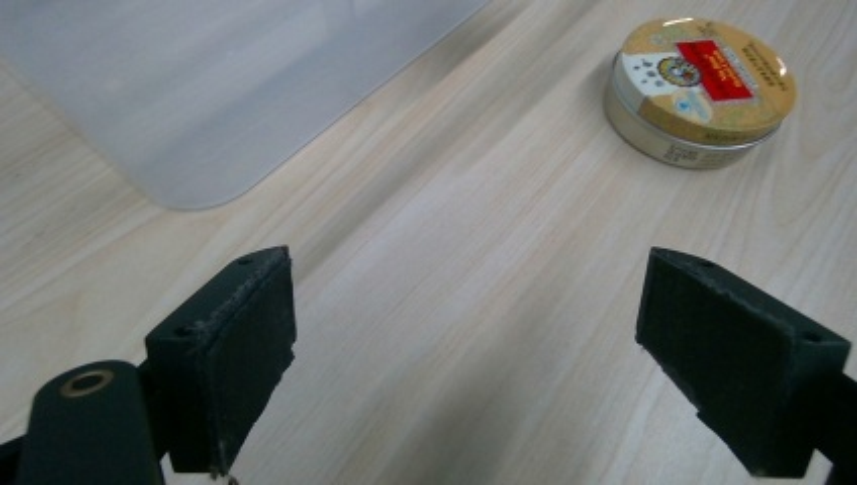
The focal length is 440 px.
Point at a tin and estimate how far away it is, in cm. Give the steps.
Pixel: (700, 91)
Edges: (620, 48), (767, 136)
Size in pixels = sqrt((767 - 620)**2 + (136 - 48)**2) = 171 px
Actual size ~ 6.7 cm
Distance = focal length * actual size / size in pixels = 440 * 6.7 / 171 = 17.2 cm
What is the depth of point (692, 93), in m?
0.173
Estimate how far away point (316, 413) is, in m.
0.135
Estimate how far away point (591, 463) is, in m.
0.131
